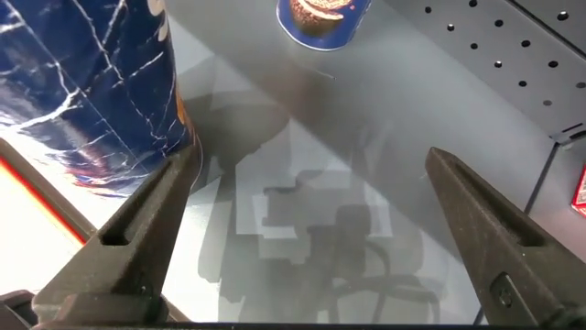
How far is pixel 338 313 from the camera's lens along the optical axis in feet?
0.62

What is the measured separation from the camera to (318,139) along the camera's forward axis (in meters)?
0.21

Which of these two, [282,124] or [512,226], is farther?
[282,124]

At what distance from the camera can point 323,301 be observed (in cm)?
19.1

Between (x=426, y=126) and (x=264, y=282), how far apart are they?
6.74 inches

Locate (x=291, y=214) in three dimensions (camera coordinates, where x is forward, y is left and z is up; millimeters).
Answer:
(205, 1, -35)

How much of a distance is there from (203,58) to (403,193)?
18.0 centimetres

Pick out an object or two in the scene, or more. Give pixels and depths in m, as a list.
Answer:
- back can (320, 18): 0.220 m

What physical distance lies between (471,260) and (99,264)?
0.336 feet

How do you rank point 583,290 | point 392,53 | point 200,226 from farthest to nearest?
point 392,53 > point 200,226 > point 583,290

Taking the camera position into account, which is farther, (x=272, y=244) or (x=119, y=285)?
(x=272, y=244)

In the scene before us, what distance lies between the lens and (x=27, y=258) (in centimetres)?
16.1

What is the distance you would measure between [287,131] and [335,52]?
8.7cm

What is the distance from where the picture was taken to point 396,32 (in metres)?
0.27

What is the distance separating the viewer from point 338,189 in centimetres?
20.9

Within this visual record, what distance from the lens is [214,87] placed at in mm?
219

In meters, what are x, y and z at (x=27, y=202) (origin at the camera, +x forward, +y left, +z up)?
(0.168, 0.152, -0.021)

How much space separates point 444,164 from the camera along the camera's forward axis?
108 millimetres
